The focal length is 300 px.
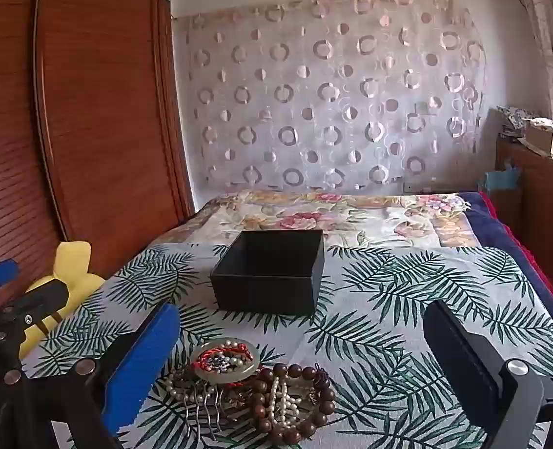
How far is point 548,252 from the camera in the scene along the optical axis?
44.22 inches

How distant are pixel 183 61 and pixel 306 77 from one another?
3.390ft

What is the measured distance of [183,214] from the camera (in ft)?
5.169

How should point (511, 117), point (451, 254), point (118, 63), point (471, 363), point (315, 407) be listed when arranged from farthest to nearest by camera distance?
point (511, 117)
point (118, 63)
point (451, 254)
point (315, 407)
point (471, 363)

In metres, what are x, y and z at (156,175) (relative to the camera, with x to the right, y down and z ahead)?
(-0.579, -0.231, 1.352)

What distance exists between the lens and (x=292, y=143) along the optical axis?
220.2 centimetres

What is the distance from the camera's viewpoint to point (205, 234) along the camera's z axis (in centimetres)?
121.6

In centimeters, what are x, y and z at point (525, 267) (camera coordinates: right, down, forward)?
(80.4, 14.5, 72.3)

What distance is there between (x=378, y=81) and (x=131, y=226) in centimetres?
179.4

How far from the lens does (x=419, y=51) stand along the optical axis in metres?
1.667

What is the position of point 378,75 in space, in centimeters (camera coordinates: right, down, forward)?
(69.5, -104.9, 183.6)

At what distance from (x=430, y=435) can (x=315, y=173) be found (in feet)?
7.053

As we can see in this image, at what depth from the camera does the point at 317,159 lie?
2.201m

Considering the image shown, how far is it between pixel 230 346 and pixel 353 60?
6.838 ft

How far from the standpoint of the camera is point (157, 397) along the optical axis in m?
0.256

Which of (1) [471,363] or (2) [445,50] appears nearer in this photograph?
(1) [471,363]

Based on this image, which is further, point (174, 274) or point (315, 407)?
point (174, 274)

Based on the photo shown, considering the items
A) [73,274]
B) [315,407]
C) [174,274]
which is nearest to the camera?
[315,407]

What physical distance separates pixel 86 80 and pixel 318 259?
1.075m

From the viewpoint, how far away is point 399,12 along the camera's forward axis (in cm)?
159.5

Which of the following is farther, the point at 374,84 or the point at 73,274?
the point at 374,84

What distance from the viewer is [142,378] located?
8.3 centimetres

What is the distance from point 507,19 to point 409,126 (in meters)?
1.262
